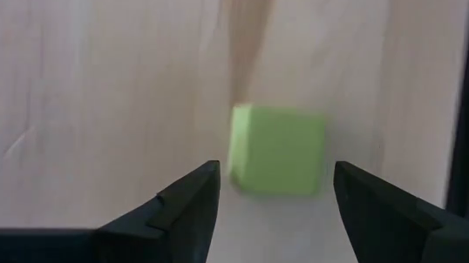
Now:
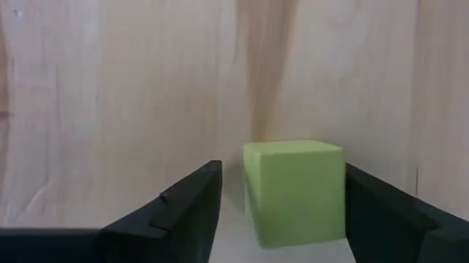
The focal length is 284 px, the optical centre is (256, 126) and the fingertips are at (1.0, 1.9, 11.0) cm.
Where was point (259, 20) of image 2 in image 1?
out of view
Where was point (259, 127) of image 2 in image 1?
[237, 89]
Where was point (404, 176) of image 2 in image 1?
[370, 141]
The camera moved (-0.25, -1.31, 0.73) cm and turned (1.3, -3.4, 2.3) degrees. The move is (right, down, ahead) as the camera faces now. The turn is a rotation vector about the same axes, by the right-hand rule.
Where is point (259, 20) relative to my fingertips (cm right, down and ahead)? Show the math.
In image 1: out of view, so can't triangulate
Depth by eye ≈ 11.3 cm
Right of the camera = (x − centre x) × depth / focal length = (259 − 256) × 11.3 / 284 = 0.1 cm
Down from the camera = (y − centre y) × depth / focal length = (20 − 126) × 11.3 / 284 = -4.2 cm
Offset = (right, down, depth) − fingertips = (0.1, -4.2, 11.3) − (1.0, 1.9, 11.0) = (-0.9, -6.1, 0.3) cm
Between the fingers? no
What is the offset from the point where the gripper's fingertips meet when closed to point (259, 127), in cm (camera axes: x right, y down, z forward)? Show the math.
In image 1: (237, 89)
Lens distortion: small
With the camera's turn undone = (237, 89) rotated by (-1.3, 3.4, -2.3) degrees = (253, 96)
Disparity in y = 96 − 127 = -31 px
Pixels from centre = 96 − 126 = -30 px
Depth = (focal length × move down − pixels from centre × move ahead) / disparity = (284 × (-1.31) − (-30) × 0.73) / (-31) = (-372.04 − (-21.9)) / (-31) = -350.14 / (-31) = 11.3 cm
Right of the camera = (x − centre x) × depth / focal length = (259 − 256) × 11.3 / 284 = 0.1 cm
Down from the camera = (y − centre y) × depth / focal length = (127 − 126) × 11.3 / 284 = 0.0 cm
Offset = (right, down, depth) − fingertips = (0.1, 0.0, 11.3) − (1.0, 1.9, 11.0) = (-0.9, -1.9, 0.3) cm
Between the fingers? maybe
